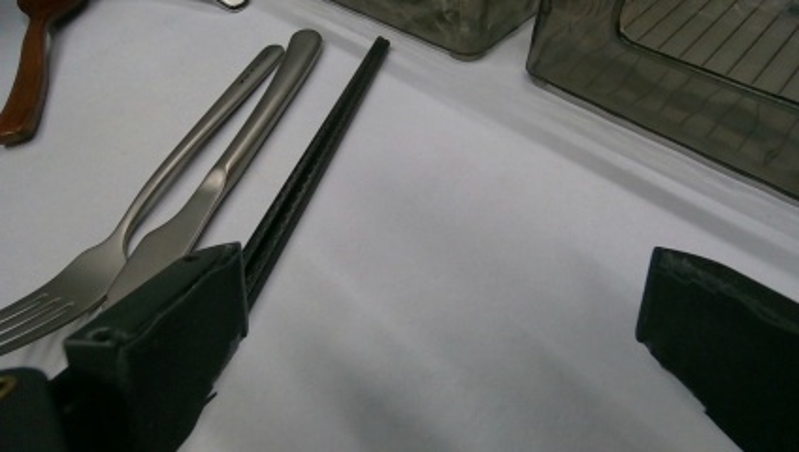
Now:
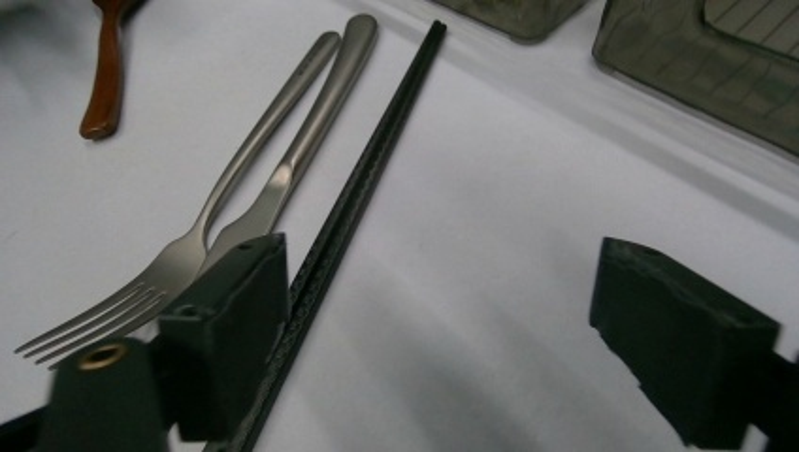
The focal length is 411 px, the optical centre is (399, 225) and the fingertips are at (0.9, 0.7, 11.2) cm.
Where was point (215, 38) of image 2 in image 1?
[154, 49]
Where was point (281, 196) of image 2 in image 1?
[213, 200]
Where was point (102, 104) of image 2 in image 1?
[19, 109]
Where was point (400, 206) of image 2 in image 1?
[339, 209]
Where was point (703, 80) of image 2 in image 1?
[627, 92]
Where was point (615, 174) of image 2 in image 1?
[550, 176]
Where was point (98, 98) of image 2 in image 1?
[15, 103]
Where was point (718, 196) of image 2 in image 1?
[645, 197]
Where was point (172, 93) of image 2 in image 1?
[102, 100]
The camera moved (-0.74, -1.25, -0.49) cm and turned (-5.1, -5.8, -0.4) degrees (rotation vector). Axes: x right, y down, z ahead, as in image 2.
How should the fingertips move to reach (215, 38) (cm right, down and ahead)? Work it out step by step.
In image 1: (154, 49)
Lens distortion: small
Corrected for the turn = (154, 49) rotated by (5.1, 5.8, 0.4) degrees = (200, 13)
Parallax in y = 13 − 38 = -25 px
Pixels from centre = 13 − 225 = -212 px
Depth = (focal length × move down − pixels from centre × move ahead) ÷ parallax = (411 × (-1.25) − (-212) × (-0.49)) ÷ (-25) = (-513.75 − 103.88) ÷ (-25) = -617.63 ÷ (-25) = 24.7 cm
Right of the camera ≈ -11.1 cm
Down from the camera ≈ -11.4 cm
Offset = (right, down, depth) − fingertips = (-11.1, -11.4, 24.7) − (0.9, 0.7, 11.2) = (-12.0, -12.1, 13.5) cm
Between the fingers? no
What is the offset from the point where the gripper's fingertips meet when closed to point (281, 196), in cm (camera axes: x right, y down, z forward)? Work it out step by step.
In image 1: (213, 200)
Lens distortion: small
Corrected for the turn = (213, 200) rotated by (5.1, 5.8, 0.4) degrees = (260, 164)
Parallax in y = 164 − 196 = -32 px
Pixels from centre = 164 − 225 = -61 px
Depth = (focal length × move down − pixels from centre × move ahead) ÷ parallax = (411 × (-1.25) − (-61) × (-0.49)) ÷ (-32) = (-513.75 − 29.89) ÷ (-32) = -543.64 ÷ (-32) = 17.0 cm
Right of the camera = (x − centre x) × depth ÷ focal length = (281 − 399) × 17.0 ÷ 411 = -4.9 cm
Down from the camera = (y − centre y) × depth ÷ focal length = (196 − 225) × 17.0 ÷ 411 = -1.2 cm
Offset = (right, down, depth) − fingertips = (-4.9, -1.2, 17.0) − (0.9, 0.7, 11.2) = (-5.8, -1.9, 5.8) cm
Between the fingers? no
